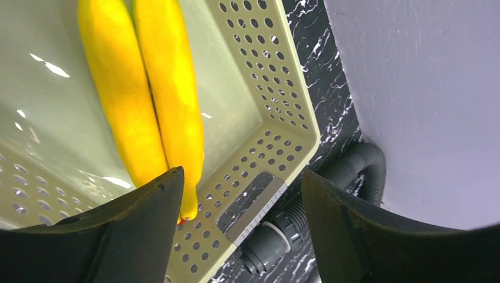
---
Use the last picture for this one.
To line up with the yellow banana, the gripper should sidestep left.
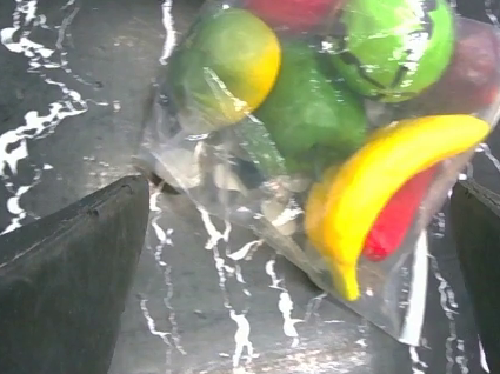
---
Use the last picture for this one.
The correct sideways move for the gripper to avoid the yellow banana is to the left.
